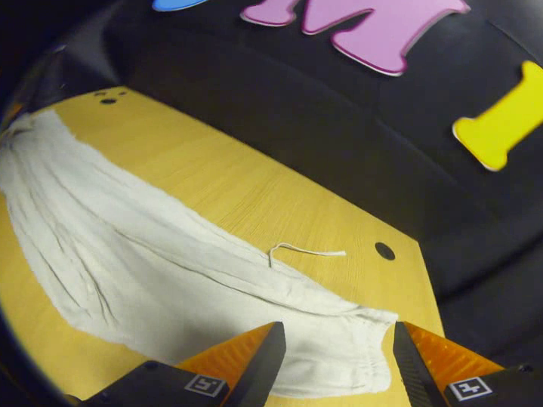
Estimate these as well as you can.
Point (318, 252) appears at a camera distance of 0.37 m.
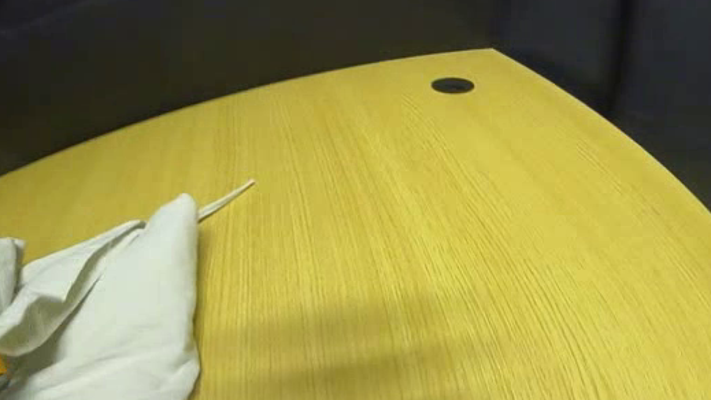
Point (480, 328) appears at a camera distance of 0.26 m.
